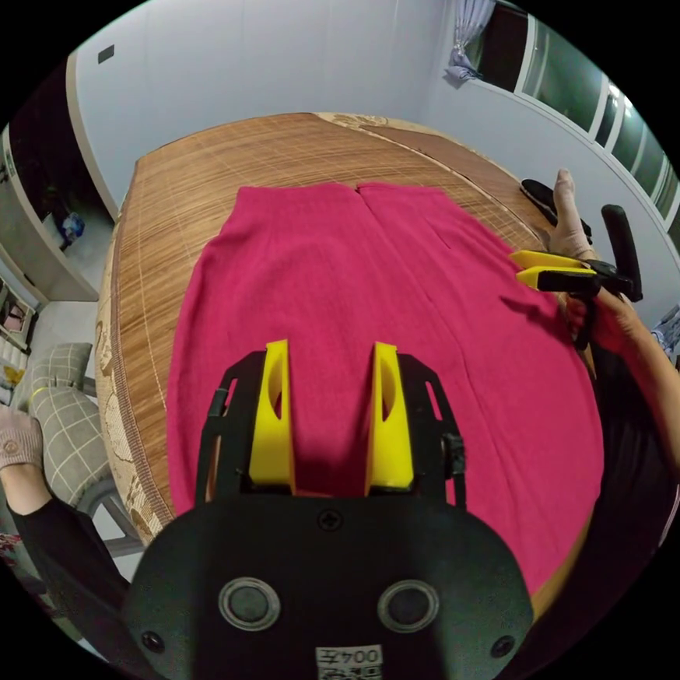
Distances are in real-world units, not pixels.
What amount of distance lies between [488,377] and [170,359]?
46.0 centimetres

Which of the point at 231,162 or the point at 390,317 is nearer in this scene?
the point at 390,317

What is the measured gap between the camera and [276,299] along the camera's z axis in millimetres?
304

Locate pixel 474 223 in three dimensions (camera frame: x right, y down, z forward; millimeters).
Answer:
(350, -303, 466)

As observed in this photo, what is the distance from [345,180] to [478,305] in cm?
47.3

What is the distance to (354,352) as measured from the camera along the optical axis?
27.9cm

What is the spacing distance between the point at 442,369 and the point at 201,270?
0.39 metres

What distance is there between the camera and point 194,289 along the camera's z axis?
0.897 feet

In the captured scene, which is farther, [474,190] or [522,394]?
[474,190]

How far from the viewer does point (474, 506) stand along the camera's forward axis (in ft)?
0.67

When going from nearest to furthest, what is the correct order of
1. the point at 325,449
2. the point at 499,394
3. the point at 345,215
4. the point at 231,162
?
the point at 325,449
the point at 499,394
the point at 345,215
the point at 231,162

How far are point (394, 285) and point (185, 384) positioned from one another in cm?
32.7

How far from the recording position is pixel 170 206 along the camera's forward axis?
1.351 feet

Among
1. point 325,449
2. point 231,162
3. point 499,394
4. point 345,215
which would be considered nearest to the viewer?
point 325,449

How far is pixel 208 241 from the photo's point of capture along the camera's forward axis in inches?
13.78

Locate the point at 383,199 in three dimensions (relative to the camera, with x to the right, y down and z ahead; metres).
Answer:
(0.103, -0.328, 0.450)

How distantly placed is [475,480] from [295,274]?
39.2 centimetres

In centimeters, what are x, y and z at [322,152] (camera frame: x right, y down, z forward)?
(-5.7, -70.2, 64.5)

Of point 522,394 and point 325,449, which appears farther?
point 522,394

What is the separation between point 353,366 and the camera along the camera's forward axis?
0.886 ft

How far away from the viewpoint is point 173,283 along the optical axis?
11.74 inches

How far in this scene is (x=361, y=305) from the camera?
314mm

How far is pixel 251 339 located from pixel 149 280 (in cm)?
25.3
